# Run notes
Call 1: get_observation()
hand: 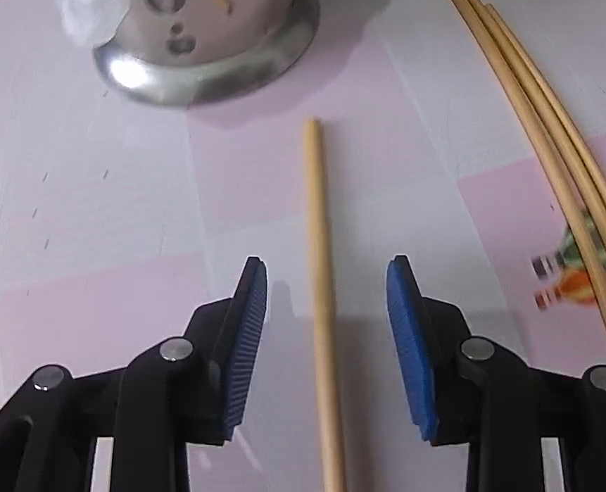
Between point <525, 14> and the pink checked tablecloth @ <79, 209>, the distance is 25.3 cm.
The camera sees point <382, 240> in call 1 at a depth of 15.9 cm.
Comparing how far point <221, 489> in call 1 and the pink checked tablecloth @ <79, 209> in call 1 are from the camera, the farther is the pink checked tablecloth @ <79, 209> in call 1.
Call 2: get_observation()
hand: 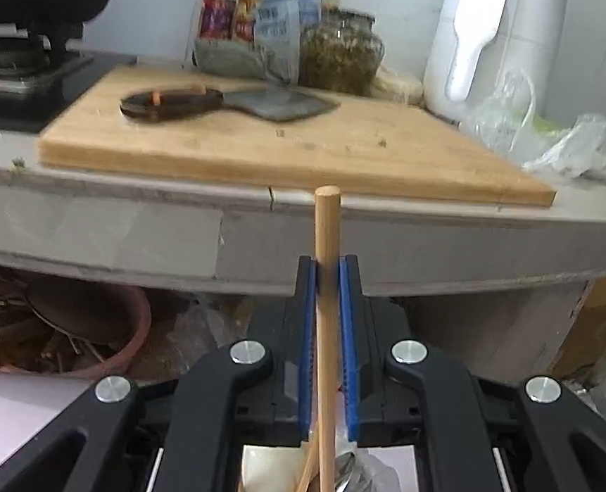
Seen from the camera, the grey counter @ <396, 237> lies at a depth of 32.2 cm.
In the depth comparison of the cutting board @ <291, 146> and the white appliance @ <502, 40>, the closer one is the cutting board.
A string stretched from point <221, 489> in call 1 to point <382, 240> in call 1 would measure 10.9 cm.
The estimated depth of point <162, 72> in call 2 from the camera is 51.1 cm.
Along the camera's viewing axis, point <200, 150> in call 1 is 17.1 cm out.
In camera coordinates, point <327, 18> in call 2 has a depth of 57.0 cm.
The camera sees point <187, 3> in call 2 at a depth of 67.4 cm.
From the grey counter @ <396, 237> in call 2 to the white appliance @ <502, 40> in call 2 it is 44.9 cm.
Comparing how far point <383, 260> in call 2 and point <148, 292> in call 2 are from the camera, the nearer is point <383, 260> in call 2.
